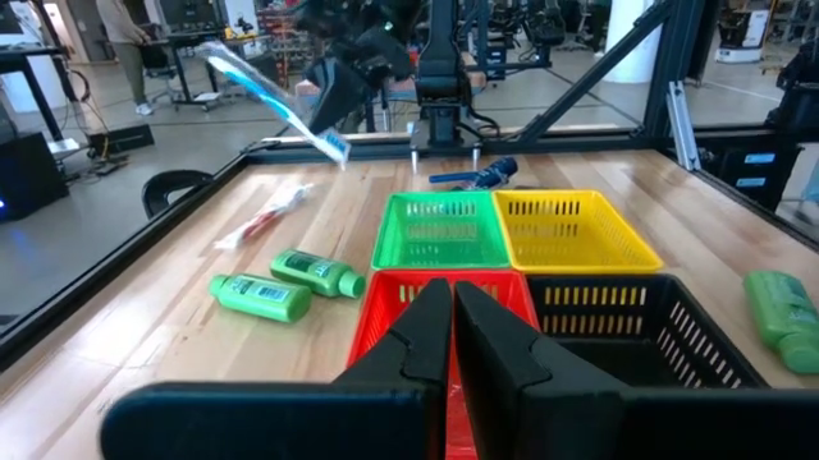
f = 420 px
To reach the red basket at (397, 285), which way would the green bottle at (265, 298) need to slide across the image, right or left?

right

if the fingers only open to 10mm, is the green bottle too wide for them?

yes

